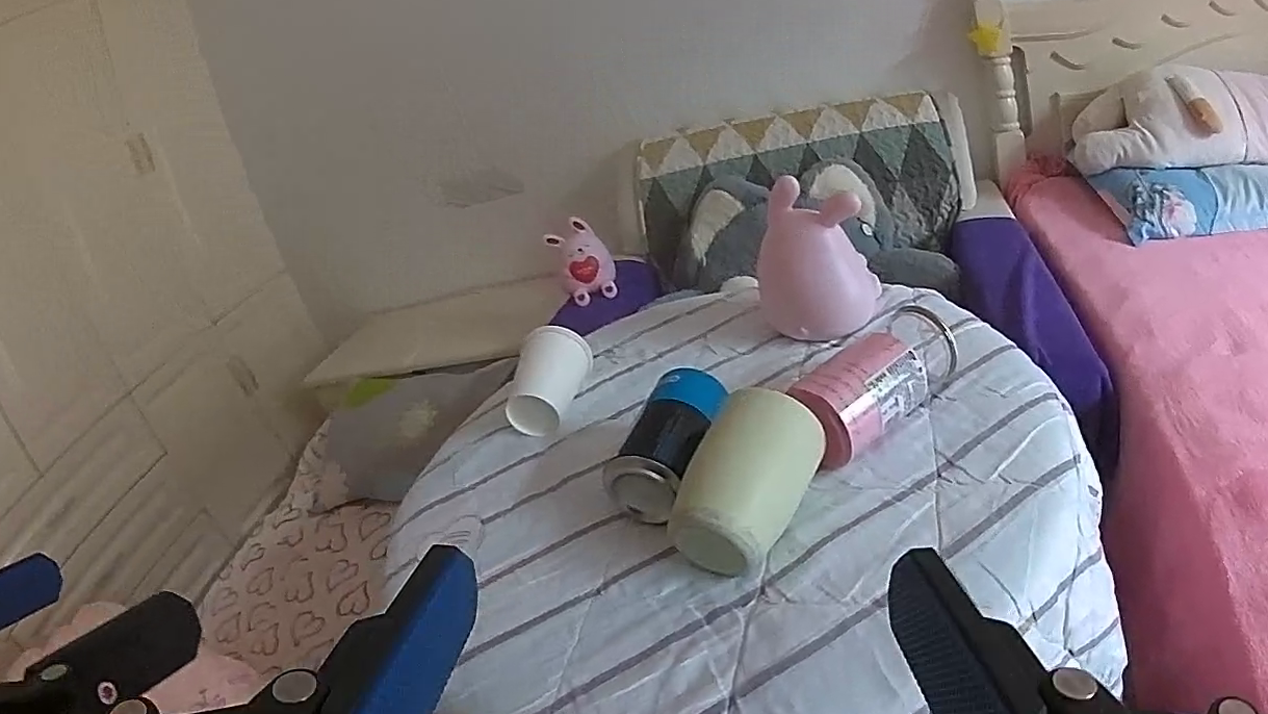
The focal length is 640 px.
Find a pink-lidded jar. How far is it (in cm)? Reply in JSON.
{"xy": [885, 374], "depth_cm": 42.6}
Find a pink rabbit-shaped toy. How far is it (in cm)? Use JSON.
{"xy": [816, 280], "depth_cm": 56.5}
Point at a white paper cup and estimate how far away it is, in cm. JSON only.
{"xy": [555, 359], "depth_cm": 59.6}
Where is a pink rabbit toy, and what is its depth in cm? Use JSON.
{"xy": [585, 260], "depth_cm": 120.6}
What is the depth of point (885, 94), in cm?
124.5
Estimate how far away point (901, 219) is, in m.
1.162
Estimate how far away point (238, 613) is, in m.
1.131
